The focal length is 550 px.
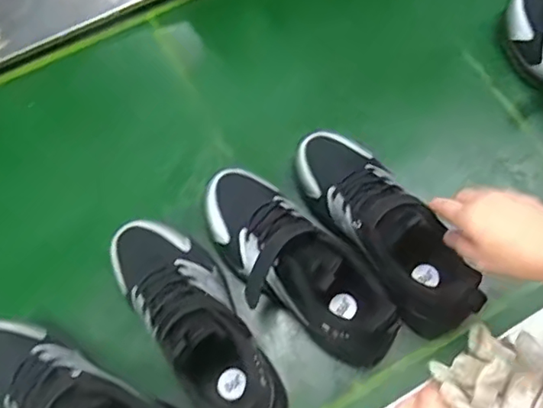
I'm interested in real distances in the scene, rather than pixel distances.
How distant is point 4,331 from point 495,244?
18.07 inches

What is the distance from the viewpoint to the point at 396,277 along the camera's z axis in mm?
515

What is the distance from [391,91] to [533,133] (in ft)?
0.57

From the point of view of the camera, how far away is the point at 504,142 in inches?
25.31

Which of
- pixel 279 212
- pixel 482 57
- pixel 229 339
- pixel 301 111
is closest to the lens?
pixel 229 339

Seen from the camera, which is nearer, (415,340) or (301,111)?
(415,340)

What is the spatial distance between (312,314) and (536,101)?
385mm

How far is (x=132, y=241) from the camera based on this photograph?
567mm

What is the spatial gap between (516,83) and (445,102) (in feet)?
0.29

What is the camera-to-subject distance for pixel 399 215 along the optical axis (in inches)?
19.68

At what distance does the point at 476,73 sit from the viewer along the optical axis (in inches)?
26.72

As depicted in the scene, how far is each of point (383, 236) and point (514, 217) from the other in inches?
4.66

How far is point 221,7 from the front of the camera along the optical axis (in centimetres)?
72.6

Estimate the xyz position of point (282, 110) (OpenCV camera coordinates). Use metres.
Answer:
(0.015, -0.128, 0.759)

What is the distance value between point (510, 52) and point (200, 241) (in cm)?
43.7

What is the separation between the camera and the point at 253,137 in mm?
786

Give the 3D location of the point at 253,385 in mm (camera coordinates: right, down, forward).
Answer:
(-15, 159, 488)

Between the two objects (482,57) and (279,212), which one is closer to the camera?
(279,212)

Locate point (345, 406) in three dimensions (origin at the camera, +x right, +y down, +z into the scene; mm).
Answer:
(73, 199, 547)

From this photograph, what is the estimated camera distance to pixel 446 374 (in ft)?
1.63

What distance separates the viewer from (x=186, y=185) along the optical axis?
65.0cm

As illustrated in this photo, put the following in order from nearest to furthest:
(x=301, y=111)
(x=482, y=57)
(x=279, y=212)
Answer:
(x=279, y=212)
(x=482, y=57)
(x=301, y=111)

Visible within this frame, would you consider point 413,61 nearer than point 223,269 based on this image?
No
